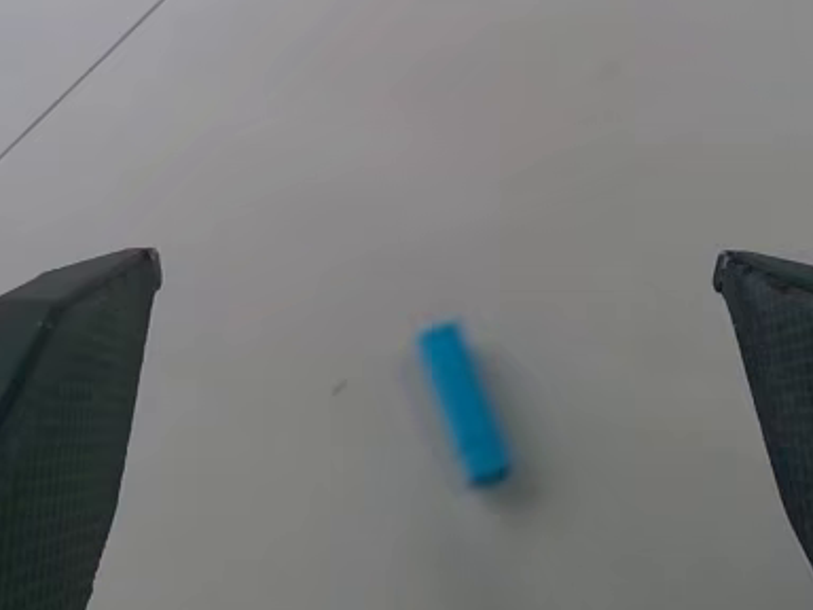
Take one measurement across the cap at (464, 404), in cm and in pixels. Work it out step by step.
Actual span ≈ 3.3 cm
Edges: (436, 327), (495, 484)
Span in pixels = √((495 - 436)² + (484 - 327)²) = 168 px
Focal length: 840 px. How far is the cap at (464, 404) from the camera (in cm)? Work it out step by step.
Distance from the camera = focal length · actual span / span in pixels = 840 · 3.3 / 168 = 16.5 cm
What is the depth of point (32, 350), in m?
0.068
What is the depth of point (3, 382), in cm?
6.5
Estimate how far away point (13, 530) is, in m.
0.063
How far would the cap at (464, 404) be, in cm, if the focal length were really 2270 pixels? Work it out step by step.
Distance from the camera = focal length · actual span / span in pixels = 2270 · 3.3 / 168 = 44.6 cm
